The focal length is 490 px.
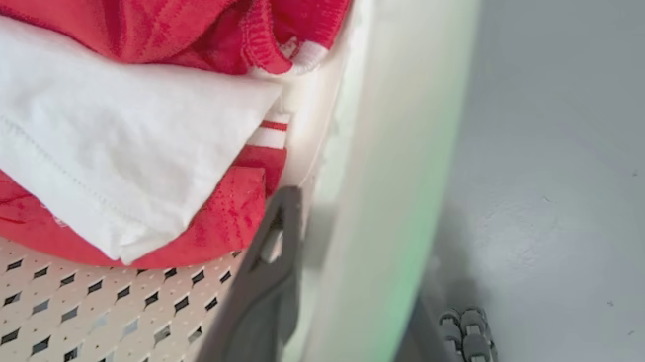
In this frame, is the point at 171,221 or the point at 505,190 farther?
the point at 505,190

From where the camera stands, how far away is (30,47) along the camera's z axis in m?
0.160

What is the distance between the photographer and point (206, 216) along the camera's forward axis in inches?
7.30

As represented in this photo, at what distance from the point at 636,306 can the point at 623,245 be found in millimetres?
63

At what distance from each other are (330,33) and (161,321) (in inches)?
4.95

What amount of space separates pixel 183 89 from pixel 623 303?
452 mm

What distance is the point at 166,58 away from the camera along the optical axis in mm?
179

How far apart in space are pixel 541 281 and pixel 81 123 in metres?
0.427

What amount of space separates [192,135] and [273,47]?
4.5cm

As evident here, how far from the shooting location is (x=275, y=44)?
0.605 feet

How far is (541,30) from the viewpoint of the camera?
1.315 feet

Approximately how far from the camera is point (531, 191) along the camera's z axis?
436 millimetres

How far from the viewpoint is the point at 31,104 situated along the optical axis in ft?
0.537

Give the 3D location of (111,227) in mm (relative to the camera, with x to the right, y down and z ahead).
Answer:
(-76, 16, 173)

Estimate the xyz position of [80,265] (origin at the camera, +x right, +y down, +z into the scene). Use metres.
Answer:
(-0.096, 0.033, 0.190)

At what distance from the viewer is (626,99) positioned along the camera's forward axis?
403 millimetres

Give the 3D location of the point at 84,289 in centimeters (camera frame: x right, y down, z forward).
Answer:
(-9.0, 4.1, 18.0)

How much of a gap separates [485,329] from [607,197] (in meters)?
0.160

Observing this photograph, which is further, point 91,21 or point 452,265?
point 452,265

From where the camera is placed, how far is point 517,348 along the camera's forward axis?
48.4cm

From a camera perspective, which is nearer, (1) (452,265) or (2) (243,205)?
(2) (243,205)
